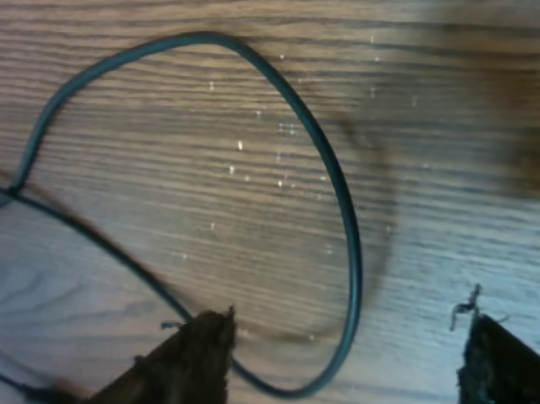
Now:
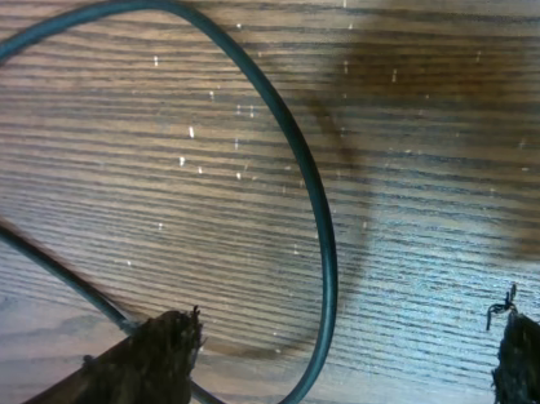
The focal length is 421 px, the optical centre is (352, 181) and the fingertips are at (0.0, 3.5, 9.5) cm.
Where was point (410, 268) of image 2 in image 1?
[428, 267]
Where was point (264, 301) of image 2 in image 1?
[300, 293]
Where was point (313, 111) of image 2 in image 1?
[343, 130]
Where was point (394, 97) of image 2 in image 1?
[414, 119]
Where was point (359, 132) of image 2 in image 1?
[384, 148]
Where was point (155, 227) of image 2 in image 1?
[208, 227]
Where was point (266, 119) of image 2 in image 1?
[304, 136]
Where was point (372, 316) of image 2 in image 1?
[395, 309]
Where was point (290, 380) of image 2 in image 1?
[320, 364]
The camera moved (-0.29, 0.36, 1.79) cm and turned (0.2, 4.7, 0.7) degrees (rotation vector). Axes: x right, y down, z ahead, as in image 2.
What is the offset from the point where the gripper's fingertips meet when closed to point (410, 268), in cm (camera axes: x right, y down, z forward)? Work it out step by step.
Same point in image 1: (428, 267)
Lens distortion: small
Without the rotation = (428, 267) rotated by (-0.2, -4.7, -0.7) degrees = (394, 267)
Parallax in x = 394 − 410 = -16 px
Pixels from centre = 394 − 352 = 42 px
Depth = (focal length × move right − pixels from centre × move ahead) ÷ parallax = (421 × (-0.29) − 42 × 1.79) ÷ (-16) = (-122.09 − 75.18) ÷ (-16) = -197.27 ÷ (-16) = 12.3 cm
Right of the camera = (x − centre x) × depth ÷ focal length = (410 − 352) × 12.3 ÷ 421 = 1.7 cm
Down from the camera = (y − centre y) × depth ÷ focal length = (268 − 181) × 12.3 ÷ 421 = 2.5 cm
Offset = (right, down, depth) − fingertips = (1.7, 2.5, 12.3) − (0.0, 3.5, 9.5) = (1.7, -1.0, 2.8) cm
Would the fingertips close on that exact spot? no
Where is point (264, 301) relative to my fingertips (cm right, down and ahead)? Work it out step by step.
Same point in image 1: (300, 293)
Lens distortion: small
Without the rotation = (300, 293) rotated by (-0.2, -4.7, -0.7) degrees = (266, 297)
Parallax in y = 297 − 301 = -4 px, too small to triangulate
Estimated depth ≈ 14.1 cm
Right of the camera = (x − centre x) × depth ÷ focal length = (264 − 352) × 14.1 ÷ 421 = -2.9 cm
Down from the camera = (y − centre y) × depth ÷ focal length = (301 − 181) × 14.1 ÷ 421 = 4.0 cm
Offset = (right, down, depth) − fingertips = (-2.9, 4.0, 14.1) − (0.0, 3.5, 9.5) = (-2.9, 0.5, 4.6) cm
Would the fingertips close on that exact spot? no
